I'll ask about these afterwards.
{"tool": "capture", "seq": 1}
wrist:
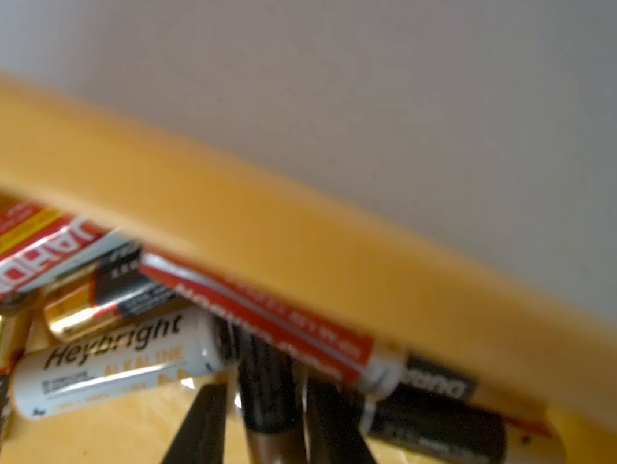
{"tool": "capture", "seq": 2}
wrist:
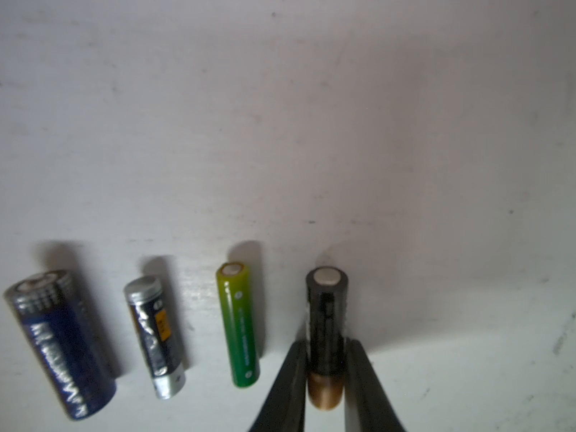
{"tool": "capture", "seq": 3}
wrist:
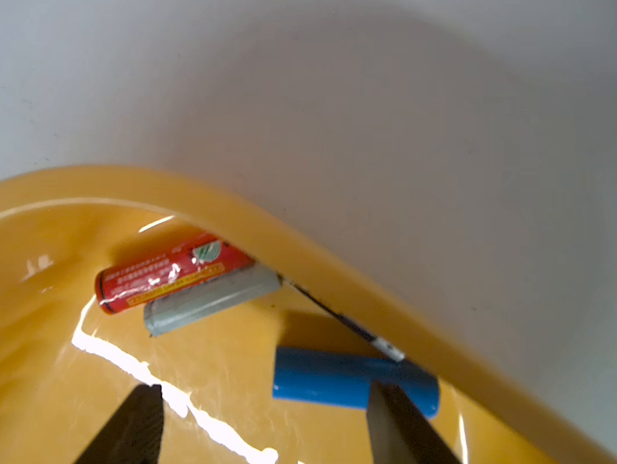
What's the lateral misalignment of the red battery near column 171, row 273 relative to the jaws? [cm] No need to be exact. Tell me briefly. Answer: Best guess: 3 cm to the left.
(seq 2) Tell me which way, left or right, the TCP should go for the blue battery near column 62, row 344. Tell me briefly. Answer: Hmm, left.
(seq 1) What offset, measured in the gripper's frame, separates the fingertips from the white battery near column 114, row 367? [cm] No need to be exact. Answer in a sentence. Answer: 3 cm to the left, 2 cm up and 1 cm back to get there.
